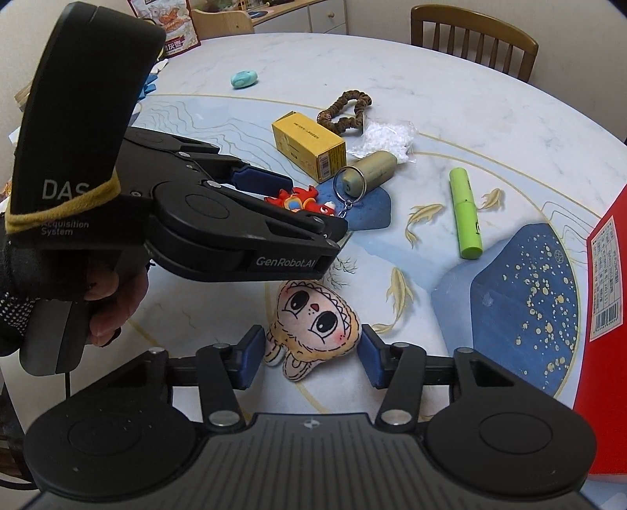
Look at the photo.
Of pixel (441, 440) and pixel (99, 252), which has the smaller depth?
pixel (441, 440)
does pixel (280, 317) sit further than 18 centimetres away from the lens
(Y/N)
N
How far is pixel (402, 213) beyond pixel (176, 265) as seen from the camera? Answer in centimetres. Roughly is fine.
roughly 13 centimetres
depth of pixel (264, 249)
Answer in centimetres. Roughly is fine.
roughly 10 centimetres
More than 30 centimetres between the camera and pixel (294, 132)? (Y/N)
N
